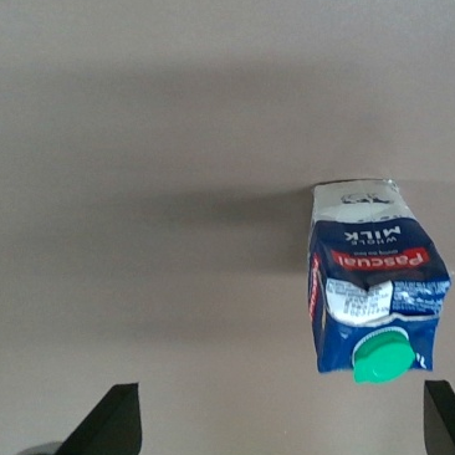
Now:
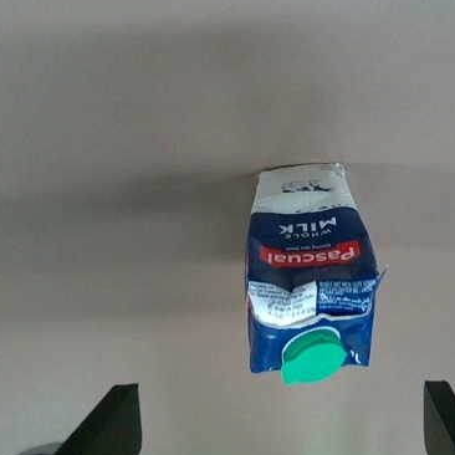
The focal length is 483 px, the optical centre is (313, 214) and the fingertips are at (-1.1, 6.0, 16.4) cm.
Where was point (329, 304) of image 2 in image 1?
[402, 304]
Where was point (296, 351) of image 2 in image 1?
[368, 349]
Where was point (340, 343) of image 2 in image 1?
[409, 345]
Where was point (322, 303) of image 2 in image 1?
[396, 304]
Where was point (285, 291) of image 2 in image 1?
[361, 289]
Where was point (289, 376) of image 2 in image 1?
[360, 374]
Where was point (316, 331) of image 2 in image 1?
[387, 331]
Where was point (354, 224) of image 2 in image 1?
[418, 233]
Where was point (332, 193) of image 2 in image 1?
[392, 205]
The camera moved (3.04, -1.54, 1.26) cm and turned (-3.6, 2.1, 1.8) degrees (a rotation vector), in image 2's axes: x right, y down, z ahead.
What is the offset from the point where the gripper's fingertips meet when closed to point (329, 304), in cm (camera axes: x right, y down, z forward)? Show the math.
Same point in image 1: (402, 304)
Lens distortion: small
With the camera's turn undone = (402, 304) rotated by (3.6, -2.1, -1.8) degrees = (385, 270)
Parallax in x = 385 - 329 = 56 px
Pixels from centre = 385 - 313 = 72 px
Depth = (focal length * move right - pixels from centre * move ahead) / parallax = (483 * 3.04 - 72 * 1.26) / 56 = (1468.32 - 90.72) / 56 = 1377.6 / 56 = 24.6 cm
Right of the camera = (x - centre x) * depth / focal length = (329 - 313) * 24.6 / 483 = 0.8 cm
Down from the camera = (y - centre y) * depth / focal length = (304 - 214) * 24.6 / 483 = 4.6 cm
Offset = (right, down, depth) - fingertips = (0.8, 4.6, 24.6) - (-1.1, 6.0, 16.4) = (1.9, -1.4, 8.2) cm
Between the fingers? no
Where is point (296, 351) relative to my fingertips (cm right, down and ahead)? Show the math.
Same point in image 1: (368, 349)
Lens distortion: small
With the camera's turn undone = (368, 349) rotated by (3.6, -2.1, -1.8) degrees = (353, 315)
Parallax in x = 353 - 296 = 57 px
Pixels from centre = 353 - 313 = 40 px
Depth = (focal length * move right - pixels from centre * move ahead) / parallax = (483 * 3.04 - 40 * 1.26) / 57 = (1468.32 - 50.4) / 57 = 1417.92 / 57 = 24.9 cm
Right of the camera = (x - centre x) * depth / focal length = (296 - 313) * 24.9 / 483 = -0.9 cm
Down from the camera = (y - centre y) * depth / focal length = (351 - 214) * 24.9 / 483 = 7.1 cm
Offset = (right, down, depth) - fingertips = (-0.9, 7.1, 24.9) - (-1.1, 6.0, 16.4) = (0.2, 1.1, 8.5) cm
Between the fingers? no
